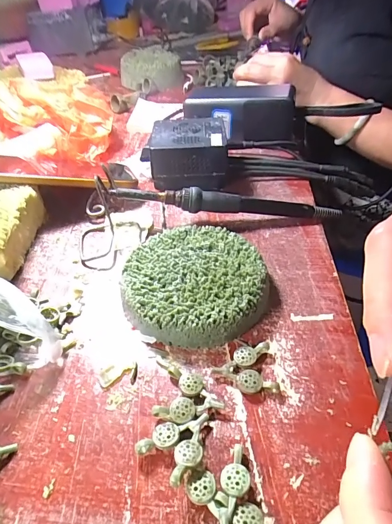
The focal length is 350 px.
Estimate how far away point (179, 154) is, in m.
0.348
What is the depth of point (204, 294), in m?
0.241
